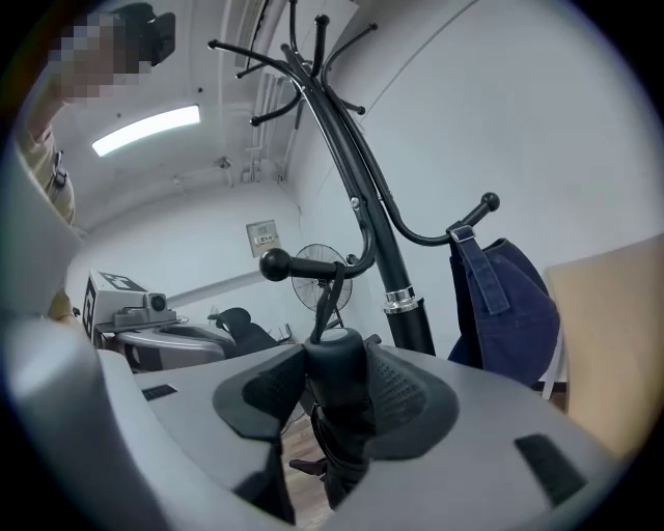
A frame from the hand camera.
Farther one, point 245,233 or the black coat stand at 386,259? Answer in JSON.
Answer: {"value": "point 245,233"}
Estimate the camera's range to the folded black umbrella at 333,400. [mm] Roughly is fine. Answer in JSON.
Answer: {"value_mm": 100}
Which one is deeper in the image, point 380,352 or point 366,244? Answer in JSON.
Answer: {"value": "point 366,244"}
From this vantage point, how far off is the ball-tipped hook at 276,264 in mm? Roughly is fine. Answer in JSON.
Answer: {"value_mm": 98}
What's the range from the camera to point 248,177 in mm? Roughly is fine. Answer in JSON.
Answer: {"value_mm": 2376}
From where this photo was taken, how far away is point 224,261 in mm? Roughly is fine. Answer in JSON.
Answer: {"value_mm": 2117}
